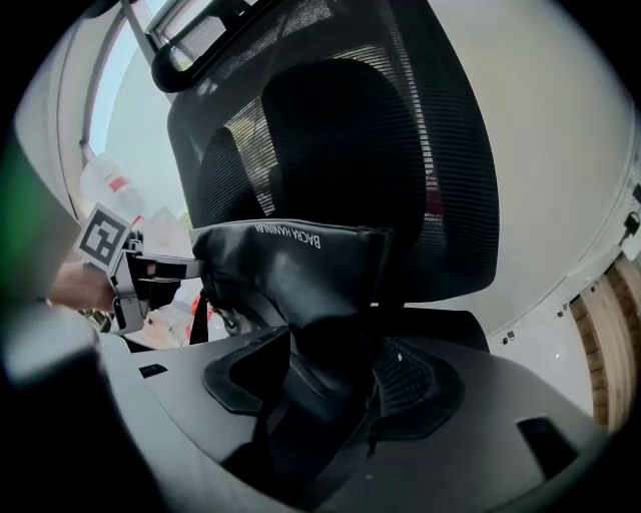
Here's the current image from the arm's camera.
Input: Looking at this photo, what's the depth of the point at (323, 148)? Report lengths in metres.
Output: The camera is 0.128 metres from the point at (323, 148).
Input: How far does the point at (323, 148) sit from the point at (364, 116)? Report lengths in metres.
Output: Straight line: 0.048 metres.
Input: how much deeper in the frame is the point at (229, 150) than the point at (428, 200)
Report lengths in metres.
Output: Around 0.050 metres deeper.
